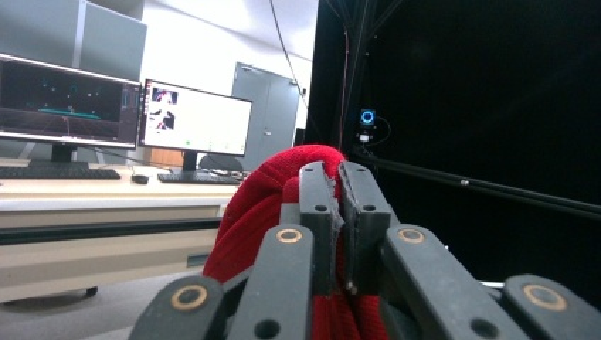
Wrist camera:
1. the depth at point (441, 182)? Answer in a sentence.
The range from the camera to point (441, 182) is 119.1 centimeters.
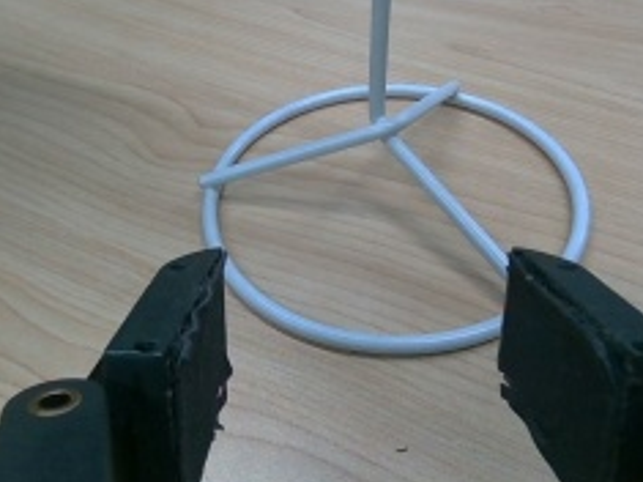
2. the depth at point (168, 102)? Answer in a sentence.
The range from the camera to point (168, 102) is 27.2 centimeters.
